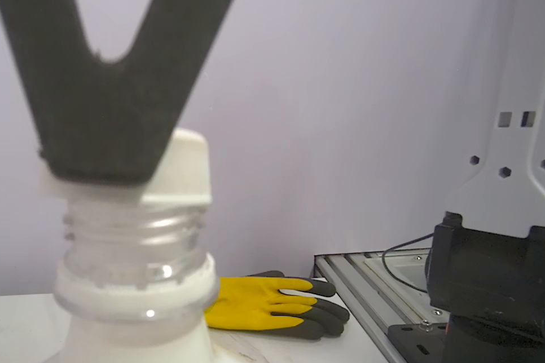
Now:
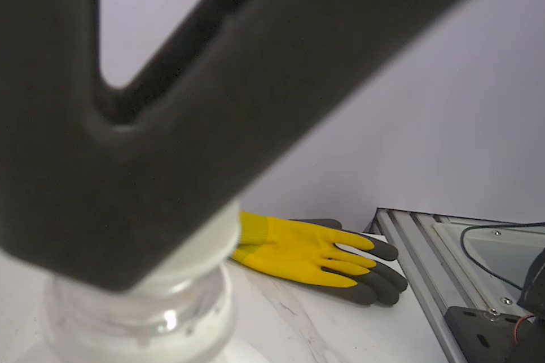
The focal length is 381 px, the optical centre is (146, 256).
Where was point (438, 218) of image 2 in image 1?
[367, 255]
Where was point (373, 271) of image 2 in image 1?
[315, 307]
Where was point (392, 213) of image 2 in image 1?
[328, 258]
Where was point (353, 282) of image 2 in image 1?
[300, 320]
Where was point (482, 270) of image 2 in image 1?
[412, 290]
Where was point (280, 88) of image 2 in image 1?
moved
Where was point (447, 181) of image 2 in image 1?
[366, 221]
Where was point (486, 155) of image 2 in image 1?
[389, 195]
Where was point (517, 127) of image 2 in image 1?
[405, 168]
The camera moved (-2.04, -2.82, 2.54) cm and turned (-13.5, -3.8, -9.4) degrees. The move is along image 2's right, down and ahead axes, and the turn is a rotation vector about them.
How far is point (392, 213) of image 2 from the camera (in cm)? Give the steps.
In image 1: (328, 258)
Lens distortion: small
Without the rotation = (328, 258) rotated by (13.5, 3.8, 9.4) degrees = (368, 199)
Parallax in x = 368 - 392 = -24 px
Pixels from centre = 368 - 146 = 222 px
Depth = (focal length × move right - pixels from centre × move ahead) / parallax = (381 × (-2.04) - 222 × 2.54) / (-24) = (-777.24 - 563.88) / (-24) = -1341.12 / (-24) = 55.9 cm
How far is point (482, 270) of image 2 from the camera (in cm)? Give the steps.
In image 1: (412, 290)
Lens distortion: small
Without the rotation = (412, 290) rotated by (13.5, 3.8, 9.4) degrees = (447, 247)
Parallax in x = 447 - 482 = -35 px
Pixels from centre = 447 - 146 = 301 px
Depth = (focal length × move right - pixels from centre × move ahead) / parallax = (381 × (-2.04) - 301 × 2.54) / (-35) = (-777.24 - 764.54) / (-35) = -1541.78 / (-35) = 44.1 cm
